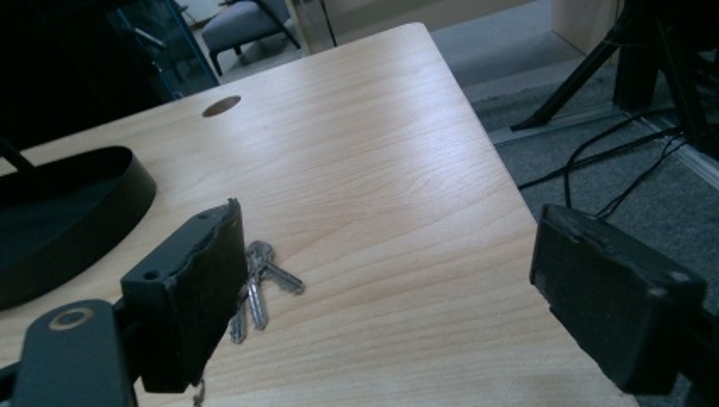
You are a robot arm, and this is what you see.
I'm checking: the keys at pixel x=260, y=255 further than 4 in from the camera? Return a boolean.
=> true
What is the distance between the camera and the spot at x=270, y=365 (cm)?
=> 15.0 cm
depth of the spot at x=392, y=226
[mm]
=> 190 mm
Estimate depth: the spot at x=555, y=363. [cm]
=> 11.8 cm
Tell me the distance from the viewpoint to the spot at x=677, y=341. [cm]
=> 6.1 cm
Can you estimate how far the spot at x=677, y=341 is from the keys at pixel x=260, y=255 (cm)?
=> 17.6 cm
